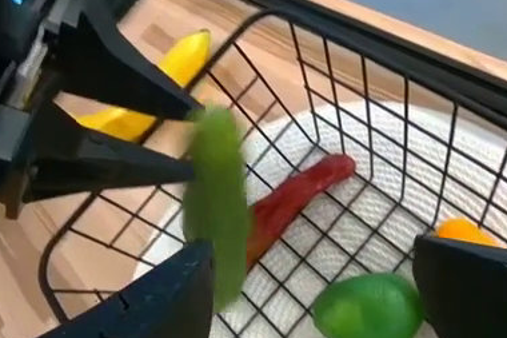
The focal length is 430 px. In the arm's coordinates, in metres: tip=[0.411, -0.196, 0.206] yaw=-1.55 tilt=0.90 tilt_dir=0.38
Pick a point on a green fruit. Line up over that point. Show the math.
Green fruit: pixel (367, 307)
Spot straight below the gripper: (414, 335)
Gap right in the picture ≈ -0.023 m
Gap up in the picture ≈ 0.014 m
Picture right, in the arm's axes = (cos(yaw), sin(yaw)) = (cos(-1.55), sin(-1.55)) = (0.021, -1.000)
Picture up, in the arm's axes = (-sin(yaw), cos(yaw)) = (1.000, 0.021)
Move = gap right × picture right + gap up × picture up = -0.023 × (0.021, -1.000) + 0.014 × (1.000, 0.021) = (0.014, 0.023) m
Goal = tip + move = (0.411, -0.196) + (0.014, 0.023) = (0.425, -0.173) m
Length of the move = √(0.014² + 0.023²) = 0.027 m
Lined up to begin with (within 0.02 m)? 0.027 ≥ 0.02, so no
